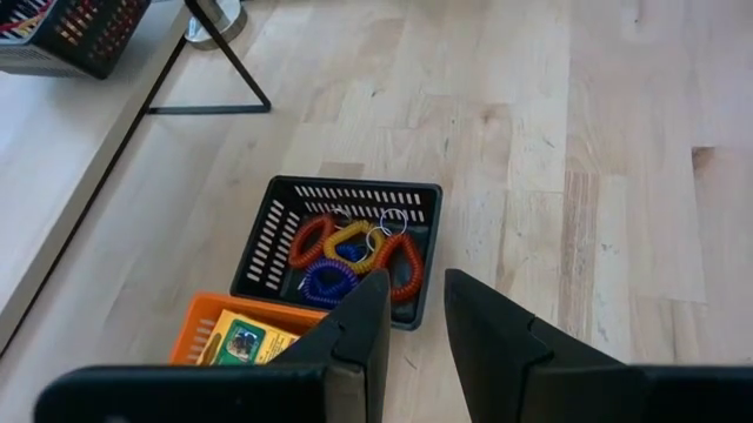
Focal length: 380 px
In the wrist camera image, pointing straight at the orange tray at (192, 331) requires the gripper to move down.
As shown by the wrist cam, the gripper reaches the yellow-and-green crayon box at (251, 344) in aim by moving down.
The yellow-and-green crayon box at (251, 344) sits 0.286 metres from the camera.
Depth-wise, along the approach, the orange tray at (192, 331) lies in front of the fingers by 0.152 metres.
